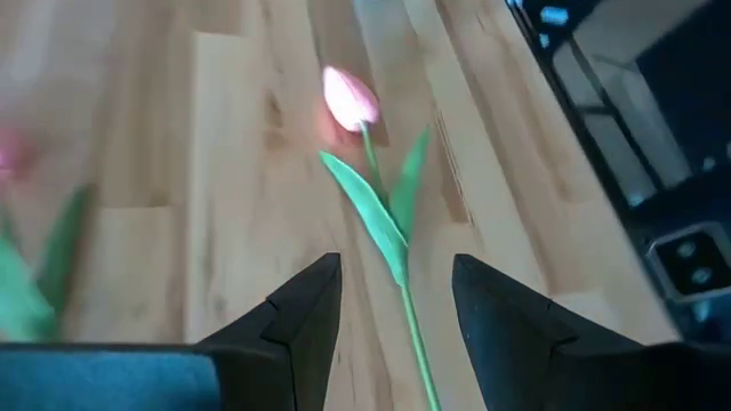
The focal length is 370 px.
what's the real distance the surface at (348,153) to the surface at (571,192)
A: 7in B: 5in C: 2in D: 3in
A
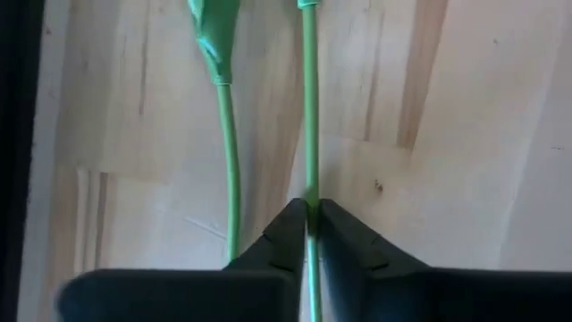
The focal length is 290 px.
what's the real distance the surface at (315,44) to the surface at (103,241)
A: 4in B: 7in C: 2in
A
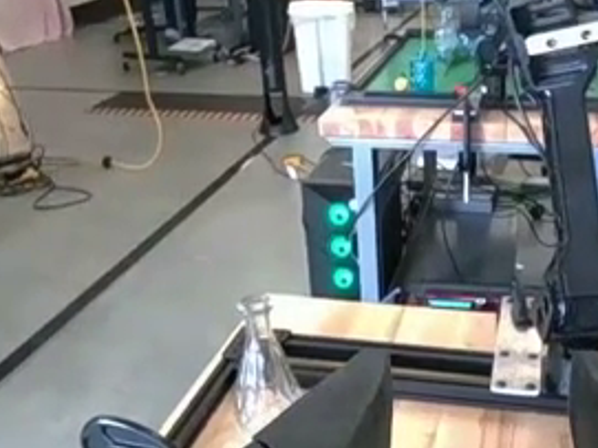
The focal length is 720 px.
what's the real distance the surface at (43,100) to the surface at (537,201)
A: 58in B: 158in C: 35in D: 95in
B
